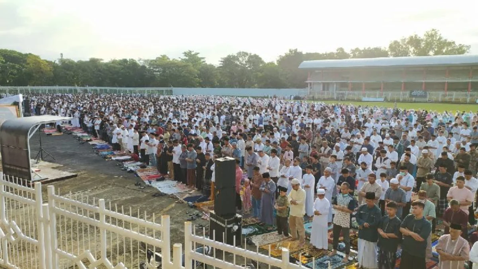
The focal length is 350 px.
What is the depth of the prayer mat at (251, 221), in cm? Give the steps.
Opposite edges: (242, 221), (259, 220)
True span ~ 40.8 cm
Span in pixels = sqrt((259 - 242)**2 + (221 - 220)**2) = 17 px
Depth = focal length * true span / span in pixels = 350 * 40.8 / 17 = 840.0 cm
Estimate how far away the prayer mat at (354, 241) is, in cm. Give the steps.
Opposite edges: (355, 230), (354, 250)
True span ~ 41.1 cm
Span in pixels = sqrt((355 - 354)**2 + (250 - 230)**2) = 20 px
Depth = focal length * true span / span in pixels = 350 * 41.1 / 20 = 719.2 cm
